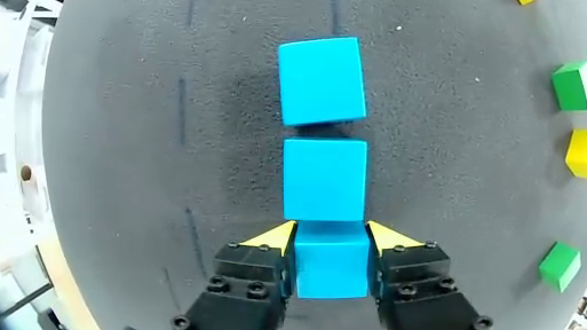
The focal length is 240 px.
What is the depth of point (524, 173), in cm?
11.8
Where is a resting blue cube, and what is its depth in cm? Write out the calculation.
Pixel: (322, 76)
Endpoints: (281, 84), (362, 77)
Apparent size = √((362 − 281)² + (84 − 77)²) = 81 px
Physical size ≈ 2.9 cm
Distance from the camera = focal length × physical size ÷ apparent size = 240 × 2.9 ÷ 81 = 8.6 cm
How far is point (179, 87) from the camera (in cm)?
10.9
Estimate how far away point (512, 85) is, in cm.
11.7
